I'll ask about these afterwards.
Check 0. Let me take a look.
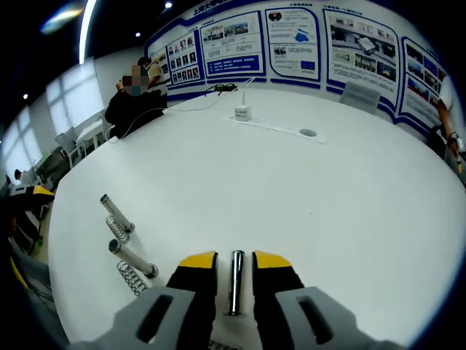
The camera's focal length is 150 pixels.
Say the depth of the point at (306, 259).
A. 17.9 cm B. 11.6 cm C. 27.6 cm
B

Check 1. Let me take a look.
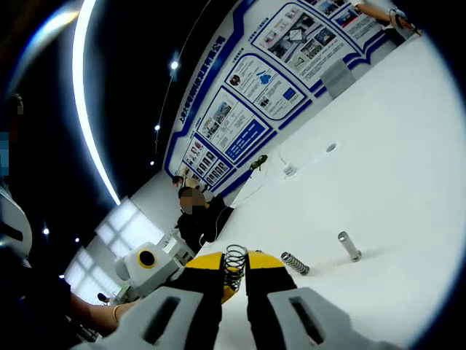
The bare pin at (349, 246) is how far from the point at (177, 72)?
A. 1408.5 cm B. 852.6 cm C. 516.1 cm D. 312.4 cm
D

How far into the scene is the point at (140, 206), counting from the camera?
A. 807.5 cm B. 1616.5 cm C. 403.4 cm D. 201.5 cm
C

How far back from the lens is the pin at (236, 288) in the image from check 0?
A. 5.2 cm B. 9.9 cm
B

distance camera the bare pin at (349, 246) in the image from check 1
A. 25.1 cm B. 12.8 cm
B

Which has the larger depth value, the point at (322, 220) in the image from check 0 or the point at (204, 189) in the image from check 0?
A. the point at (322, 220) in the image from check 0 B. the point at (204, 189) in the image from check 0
B

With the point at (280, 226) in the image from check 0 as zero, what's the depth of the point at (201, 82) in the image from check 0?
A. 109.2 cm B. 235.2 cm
B

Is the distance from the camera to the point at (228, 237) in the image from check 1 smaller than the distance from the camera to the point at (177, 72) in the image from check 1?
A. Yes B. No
A

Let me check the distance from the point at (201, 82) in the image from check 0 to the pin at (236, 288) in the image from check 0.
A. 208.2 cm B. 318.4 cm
B

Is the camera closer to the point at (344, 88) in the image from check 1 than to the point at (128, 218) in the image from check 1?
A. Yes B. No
A

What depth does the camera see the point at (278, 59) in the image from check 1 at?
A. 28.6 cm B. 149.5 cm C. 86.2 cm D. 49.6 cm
B

